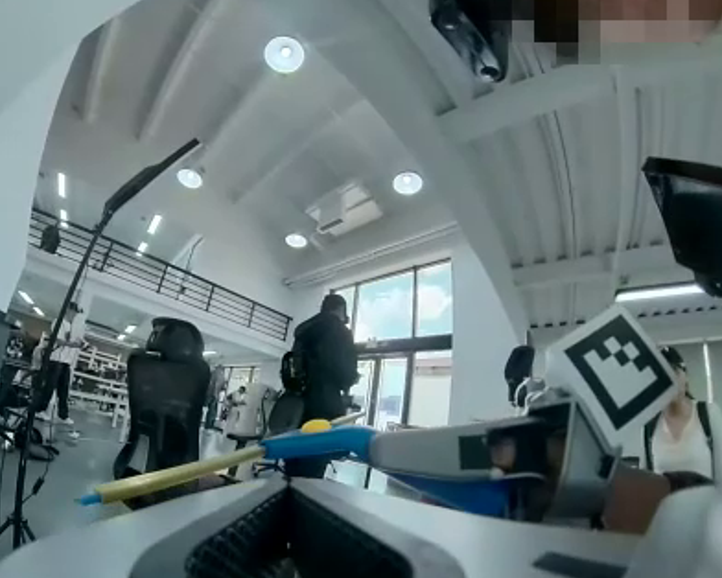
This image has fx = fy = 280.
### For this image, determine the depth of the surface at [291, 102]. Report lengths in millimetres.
It's about 4600 millimetres away.

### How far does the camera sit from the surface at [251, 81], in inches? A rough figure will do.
Depth: 174 inches.

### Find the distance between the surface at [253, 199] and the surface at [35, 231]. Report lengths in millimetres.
Estimated: 5209 millimetres.

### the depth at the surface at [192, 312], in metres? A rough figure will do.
It's 5.29 metres away.

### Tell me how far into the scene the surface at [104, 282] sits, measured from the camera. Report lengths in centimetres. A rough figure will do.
405 centimetres from the camera.

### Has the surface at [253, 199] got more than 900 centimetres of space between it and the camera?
no

